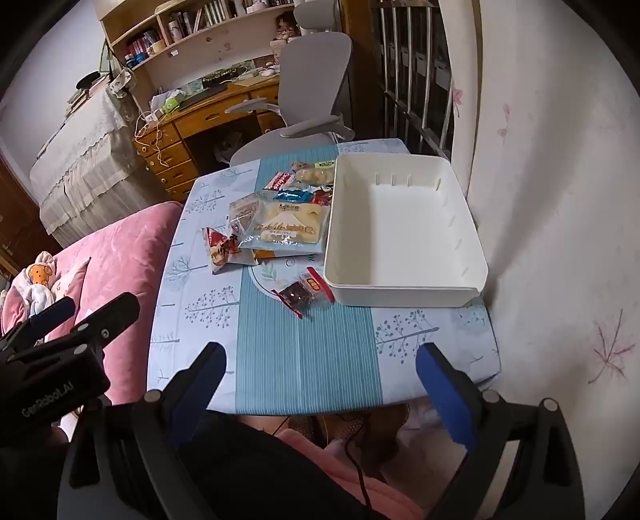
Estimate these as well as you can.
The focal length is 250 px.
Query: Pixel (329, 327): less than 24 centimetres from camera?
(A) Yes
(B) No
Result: (B) No
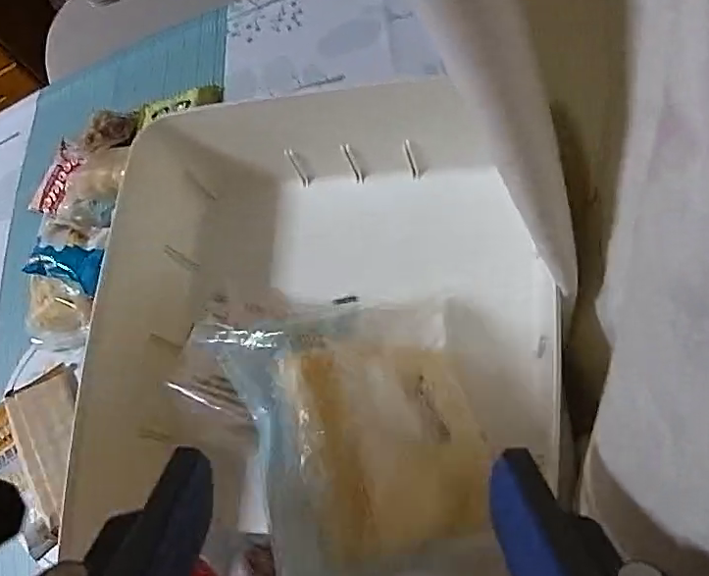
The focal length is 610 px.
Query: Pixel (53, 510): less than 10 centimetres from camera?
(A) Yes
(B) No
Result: (B) No
